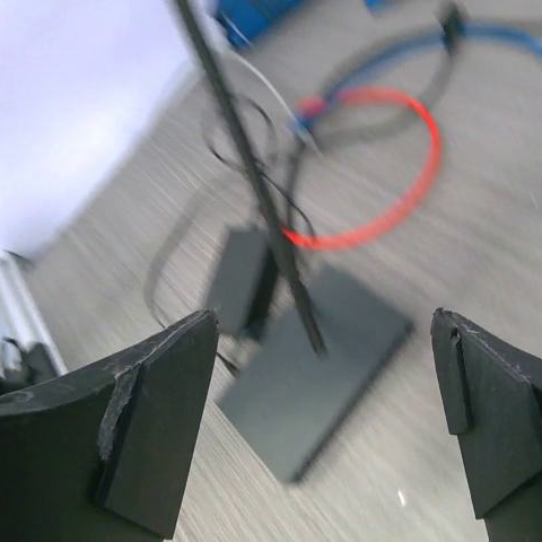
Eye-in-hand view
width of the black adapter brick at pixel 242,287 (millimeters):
59
